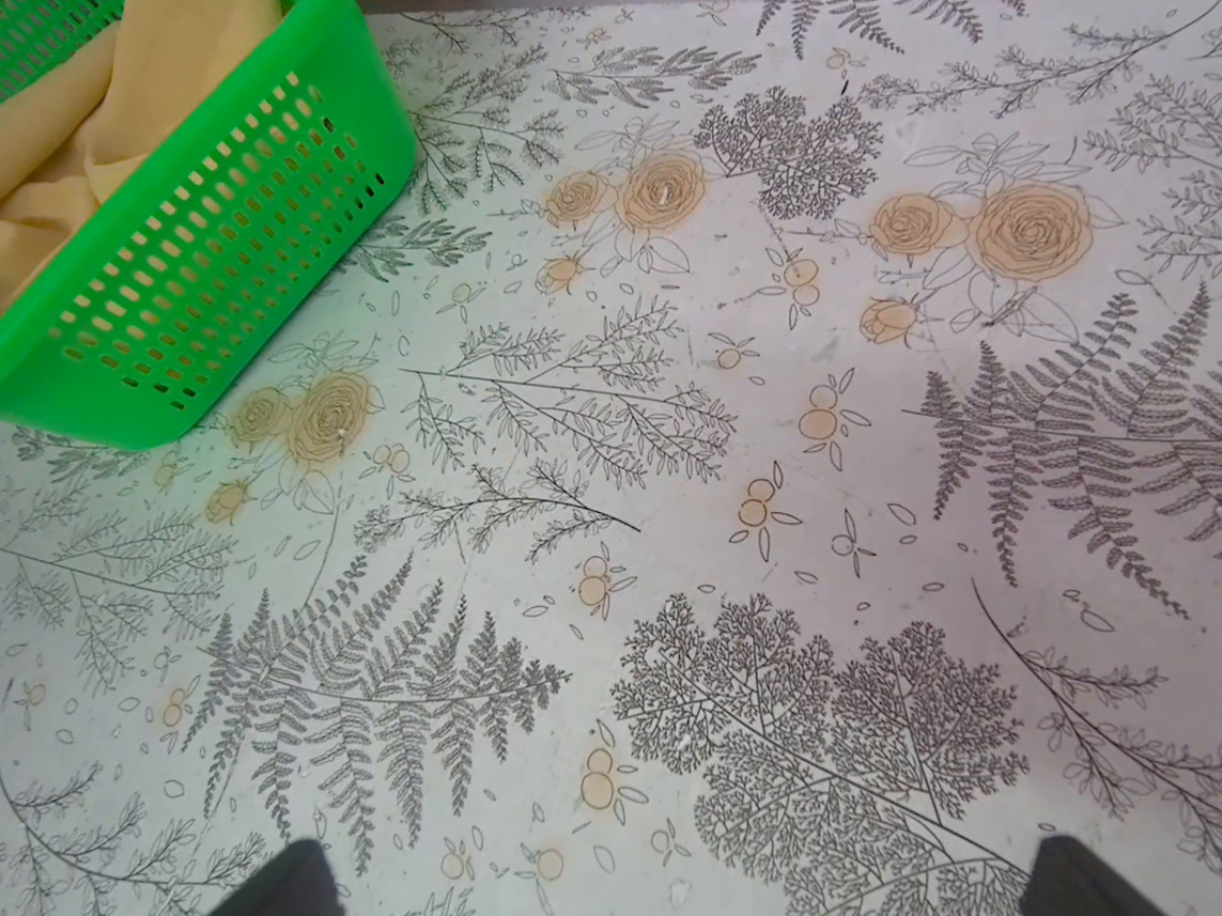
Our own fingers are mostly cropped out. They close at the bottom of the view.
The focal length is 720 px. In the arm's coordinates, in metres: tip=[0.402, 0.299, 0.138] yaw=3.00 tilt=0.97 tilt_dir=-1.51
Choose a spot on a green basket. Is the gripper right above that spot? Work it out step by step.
Green basket: at (199, 257)
Spot straight below the gripper: (808, 885)
Gap right in the picture ~ -0.219 m
Gap up in the picture ~ 0.206 m
Picture right, in the arm's axes = (cos(yaw), sin(yaw)) = (cos(3.00), sin(3.00)) = (-0.990, 0.141)
Picture up, in the arm's axes = (-sin(yaw), cos(yaw)) = (-0.141, -0.990)
Move = gap right * picture right + gap up * picture up = -0.219 * (-0.990, 0.141) + 0.206 * (-0.141, -0.990) = (0.188, -0.235) m
Goal = tip + move = (0.402, 0.299) + (0.188, -0.235) = (0.590, 0.064) m
Length of the move = sqrt(0.188**2 + (-0.235)**2) = 0.301 m
Lined up (within 0.02 m)? 0.301 >= 0.02, so no
